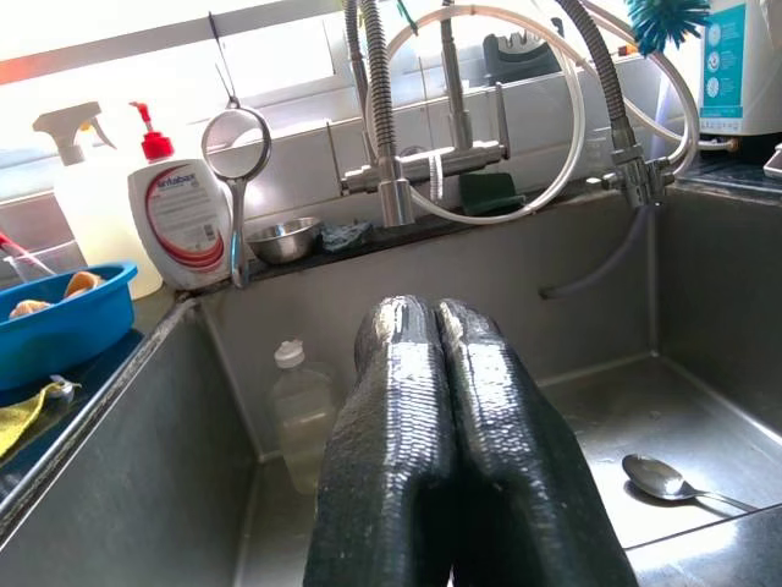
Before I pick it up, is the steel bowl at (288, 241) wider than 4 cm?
yep
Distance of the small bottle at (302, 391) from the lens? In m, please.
I'd estimate 0.49 m.
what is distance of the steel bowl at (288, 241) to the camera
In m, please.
About 0.52 m.
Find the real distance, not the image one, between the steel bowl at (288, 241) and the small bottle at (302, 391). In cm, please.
That's roughly 16 cm.
